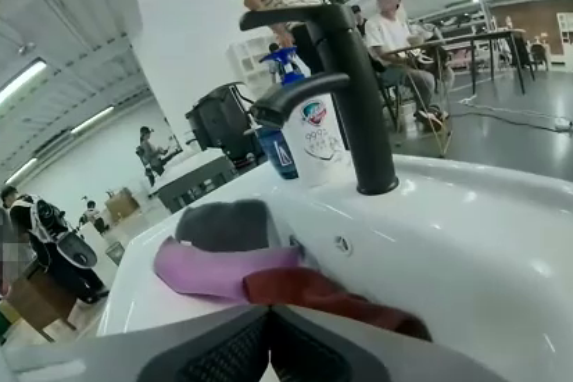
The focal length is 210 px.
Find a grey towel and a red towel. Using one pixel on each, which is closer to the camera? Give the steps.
Grey towel: pixel (219, 227), depth ≈ 32.2 cm
Red towel: pixel (278, 286), depth ≈ 23.3 cm
Comparison: 23.3 < 32.2
Closer to the camera: red towel
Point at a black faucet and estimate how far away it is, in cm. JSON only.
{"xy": [348, 78], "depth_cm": 15.2}
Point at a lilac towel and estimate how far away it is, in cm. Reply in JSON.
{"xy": [192, 271], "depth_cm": 26.4}
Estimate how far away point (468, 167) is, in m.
0.156
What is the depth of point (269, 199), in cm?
33.1
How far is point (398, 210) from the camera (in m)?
0.164
